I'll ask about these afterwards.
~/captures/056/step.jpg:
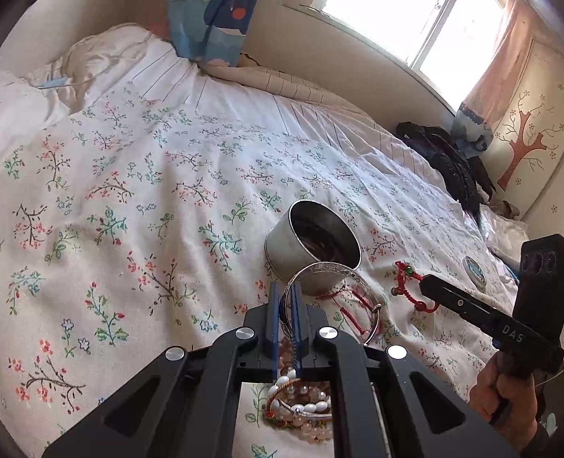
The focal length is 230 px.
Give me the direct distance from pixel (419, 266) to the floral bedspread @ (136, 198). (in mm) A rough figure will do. 406 millimeters.
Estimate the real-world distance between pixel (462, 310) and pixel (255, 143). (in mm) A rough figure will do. 404 millimeters.
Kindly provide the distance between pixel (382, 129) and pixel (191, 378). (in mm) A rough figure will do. 975 millimeters.
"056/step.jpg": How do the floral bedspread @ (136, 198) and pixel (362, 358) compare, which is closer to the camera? Pixel (362, 358).
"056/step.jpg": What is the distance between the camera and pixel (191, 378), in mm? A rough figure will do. 61 millimeters.
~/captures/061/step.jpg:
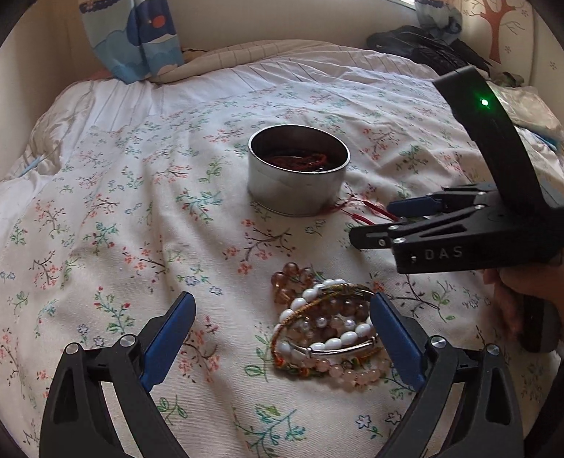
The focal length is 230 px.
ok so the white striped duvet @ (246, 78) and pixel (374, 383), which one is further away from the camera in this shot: The white striped duvet @ (246, 78).
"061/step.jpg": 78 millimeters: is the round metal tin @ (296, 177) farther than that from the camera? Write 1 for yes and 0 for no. 1
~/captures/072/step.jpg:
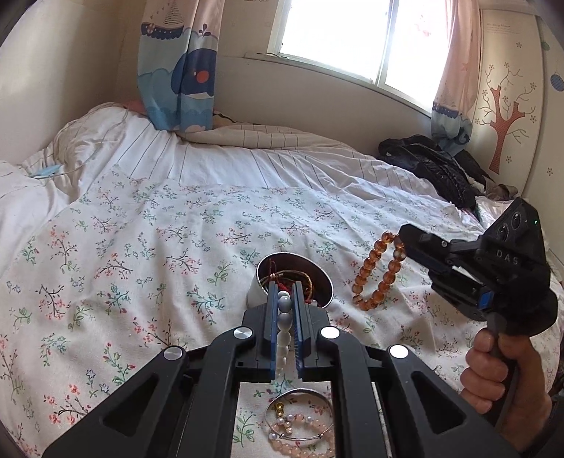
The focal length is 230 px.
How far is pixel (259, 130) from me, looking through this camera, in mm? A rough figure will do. 904 millimeters.
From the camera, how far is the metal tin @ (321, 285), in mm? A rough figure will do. 289 millimeters.
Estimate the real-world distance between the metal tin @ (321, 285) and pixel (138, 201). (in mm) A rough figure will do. 411 millimeters.
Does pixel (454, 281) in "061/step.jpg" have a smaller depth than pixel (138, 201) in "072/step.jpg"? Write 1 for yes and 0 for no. 1
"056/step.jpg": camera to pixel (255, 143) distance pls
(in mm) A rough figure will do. 401 millimeters.
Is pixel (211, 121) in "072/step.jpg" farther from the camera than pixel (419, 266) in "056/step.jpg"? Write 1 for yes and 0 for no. 1
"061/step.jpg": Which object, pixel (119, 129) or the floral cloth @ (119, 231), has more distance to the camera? Pixel (119, 129).
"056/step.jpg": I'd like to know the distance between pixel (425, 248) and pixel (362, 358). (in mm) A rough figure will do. 407 millimeters.
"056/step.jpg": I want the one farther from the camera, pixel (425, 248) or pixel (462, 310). Pixel (425, 248).
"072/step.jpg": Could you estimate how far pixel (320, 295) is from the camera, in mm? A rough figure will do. 278 millimeters.
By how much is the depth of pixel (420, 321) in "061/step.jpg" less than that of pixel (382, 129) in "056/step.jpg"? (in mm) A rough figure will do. 668 millimeters.
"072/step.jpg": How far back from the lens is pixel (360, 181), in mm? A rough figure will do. 720 millimeters.
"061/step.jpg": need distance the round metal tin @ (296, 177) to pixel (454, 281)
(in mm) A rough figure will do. 160 millimeters.
